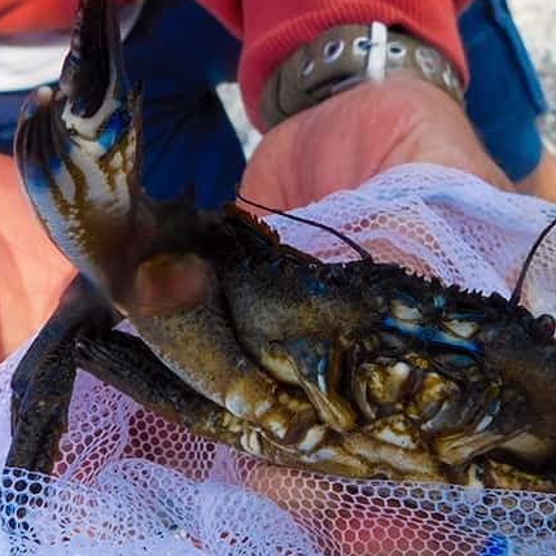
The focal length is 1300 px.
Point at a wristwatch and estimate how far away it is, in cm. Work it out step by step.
Position in the image: (350, 69)
Endpoints: (265, 84), (438, 51)
Size in pixels = sqrt((438 - 265)^2 + (84 - 51)^2) = 176 px
Actual size: about 6.2 cm
Depth = focal length * actual size / size in pixels = 1300 * 6.2 / 176 = 45.8 cm
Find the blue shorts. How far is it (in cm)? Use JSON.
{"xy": [209, 61], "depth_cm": 58.0}
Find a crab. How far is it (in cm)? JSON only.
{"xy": [350, 351], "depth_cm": 33.8}
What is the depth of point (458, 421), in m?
0.341
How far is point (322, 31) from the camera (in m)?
0.462
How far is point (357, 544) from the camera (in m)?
0.350
